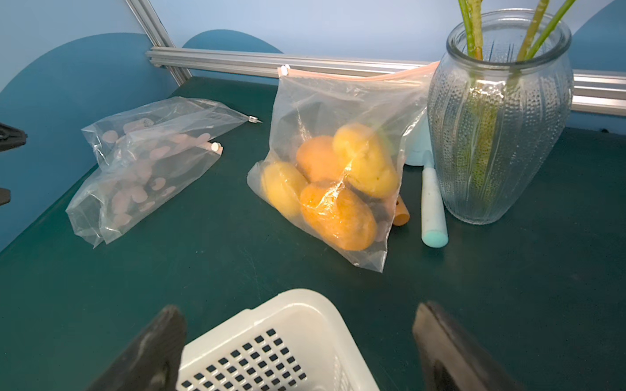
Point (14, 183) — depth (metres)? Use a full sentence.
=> Point (14, 183) is at a depth of 0.534 metres.
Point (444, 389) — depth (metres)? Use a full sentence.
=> Point (444, 389) is at a depth of 0.091 metres.
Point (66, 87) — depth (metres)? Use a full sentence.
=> Point (66, 87) is at a depth of 0.564 metres.
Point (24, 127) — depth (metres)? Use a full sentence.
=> Point (24, 127) is at a depth of 0.524 metres.
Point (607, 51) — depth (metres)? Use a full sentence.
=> Point (607, 51) is at a depth of 0.316 metres.
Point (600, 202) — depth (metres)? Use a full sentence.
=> Point (600, 202) is at a depth of 0.337 metres.
